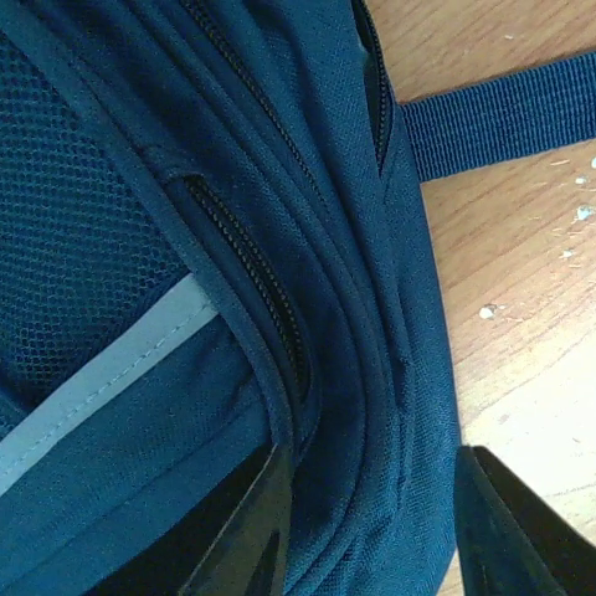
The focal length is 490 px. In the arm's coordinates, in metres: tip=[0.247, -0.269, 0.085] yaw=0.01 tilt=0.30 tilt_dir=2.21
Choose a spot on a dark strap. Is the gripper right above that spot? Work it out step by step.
Dark strap: pixel (574, 106)
Spot straight below the gripper: (395, 412)
Error right in the image ~ 0.047 m
Error up in the image ~ 0.081 m
Image right, in the arm's axes = (cos(yaw), sin(yaw)) = (cos(0.01), sin(0.01)) = (1.000, 0.010)
Image up, in the arm's axes = (-sin(yaw), cos(yaw)) = (-0.010, 1.000)
Move = error right * image right + error up * image up = 0.047 * (1.000, 0.010) + 0.081 * (-0.010, 1.000) = (0.046, 0.081) m
Target = tip + move = (0.247, -0.269) + (0.046, 0.081) = (0.293, -0.188) m
Distance to move = sqrt(0.046**2 + 0.081**2) = 0.093 m
Lined up (within 0.02 m)? 0.093 >= 0.02, so no
